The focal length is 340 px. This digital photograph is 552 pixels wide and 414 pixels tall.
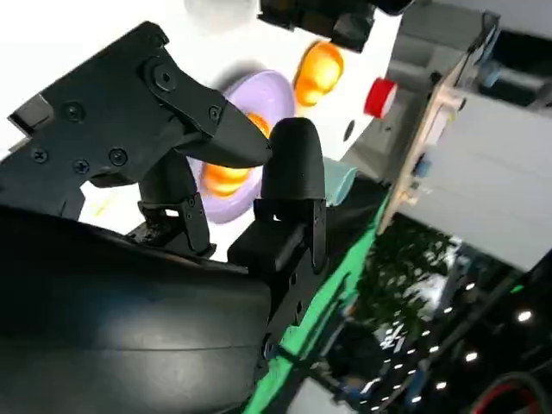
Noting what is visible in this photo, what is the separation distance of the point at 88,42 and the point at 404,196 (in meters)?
2.325

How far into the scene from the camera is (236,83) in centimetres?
33.6

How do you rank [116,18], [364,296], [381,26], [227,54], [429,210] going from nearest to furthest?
[116,18] → [227,54] → [381,26] → [429,210] → [364,296]

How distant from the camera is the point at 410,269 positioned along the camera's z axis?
3882mm

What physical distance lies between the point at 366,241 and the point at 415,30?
146.2cm

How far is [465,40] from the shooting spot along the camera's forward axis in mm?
1855

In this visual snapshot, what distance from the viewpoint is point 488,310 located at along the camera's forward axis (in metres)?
4.335

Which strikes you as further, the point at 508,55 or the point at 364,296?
the point at 364,296

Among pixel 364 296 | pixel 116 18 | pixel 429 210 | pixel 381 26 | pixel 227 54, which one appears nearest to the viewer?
pixel 116 18

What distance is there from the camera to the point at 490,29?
191.1 centimetres

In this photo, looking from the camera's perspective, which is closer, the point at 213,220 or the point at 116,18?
the point at 116,18

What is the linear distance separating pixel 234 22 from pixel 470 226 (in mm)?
2495

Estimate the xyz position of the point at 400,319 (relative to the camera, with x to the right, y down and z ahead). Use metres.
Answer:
(1.536, 1.356, 4.169)

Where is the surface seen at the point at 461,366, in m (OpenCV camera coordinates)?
(2.393, 2.039, 4.342)

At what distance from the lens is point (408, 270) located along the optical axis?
3.890 metres

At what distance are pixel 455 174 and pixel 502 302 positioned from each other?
306.2 cm

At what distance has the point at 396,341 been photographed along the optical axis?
4.272m

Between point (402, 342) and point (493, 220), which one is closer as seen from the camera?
point (493, 220)

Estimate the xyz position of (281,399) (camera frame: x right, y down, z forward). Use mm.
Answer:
(16, 621, 1098)

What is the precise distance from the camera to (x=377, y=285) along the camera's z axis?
3.986 metres

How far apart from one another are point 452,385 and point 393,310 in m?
1.385

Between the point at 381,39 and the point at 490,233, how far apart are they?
2115 mm

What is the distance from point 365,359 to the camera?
2.797 m
